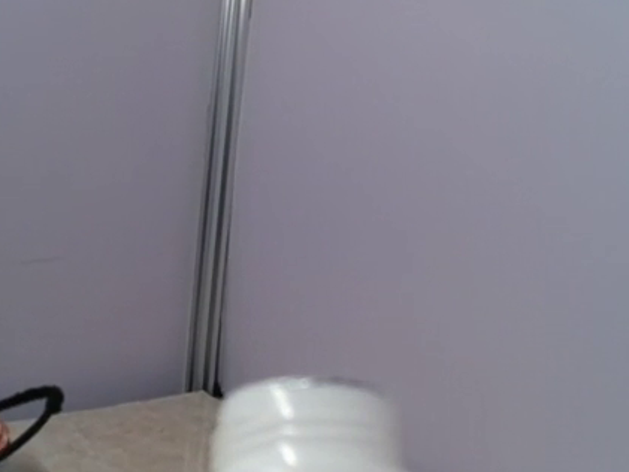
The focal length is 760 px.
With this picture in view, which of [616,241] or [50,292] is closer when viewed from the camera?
[616,241]

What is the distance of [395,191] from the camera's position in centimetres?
81.2

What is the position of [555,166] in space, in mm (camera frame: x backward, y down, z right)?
(-673, -62, 218)

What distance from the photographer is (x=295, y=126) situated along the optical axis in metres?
0.93

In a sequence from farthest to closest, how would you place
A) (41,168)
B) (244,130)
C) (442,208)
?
(244,130) > (41,168) > (442,208)

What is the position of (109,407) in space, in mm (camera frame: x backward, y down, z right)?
(-978, 227, -270)

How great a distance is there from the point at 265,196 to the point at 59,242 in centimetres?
26.4

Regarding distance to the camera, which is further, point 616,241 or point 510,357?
point 510,357

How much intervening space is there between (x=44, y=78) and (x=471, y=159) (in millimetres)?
484

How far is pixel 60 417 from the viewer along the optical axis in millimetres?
859

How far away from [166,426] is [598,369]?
19.48 inches

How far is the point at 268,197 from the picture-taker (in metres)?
0.96

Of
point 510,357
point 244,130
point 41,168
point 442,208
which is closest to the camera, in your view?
point 510,357

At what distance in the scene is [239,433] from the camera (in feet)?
0.29

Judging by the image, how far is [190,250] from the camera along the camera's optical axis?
3.368 feet

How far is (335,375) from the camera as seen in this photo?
0.88 m

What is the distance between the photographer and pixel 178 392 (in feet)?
3.46

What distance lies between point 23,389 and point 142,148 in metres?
0.33

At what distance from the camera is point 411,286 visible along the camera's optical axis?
799 millimetres

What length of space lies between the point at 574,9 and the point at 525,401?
0.36m

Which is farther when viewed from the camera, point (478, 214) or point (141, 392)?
point (141, 392)

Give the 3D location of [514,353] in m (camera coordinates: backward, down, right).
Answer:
(-0.707, 0.111, 0.189)

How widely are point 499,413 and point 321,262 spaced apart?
11.18 inches
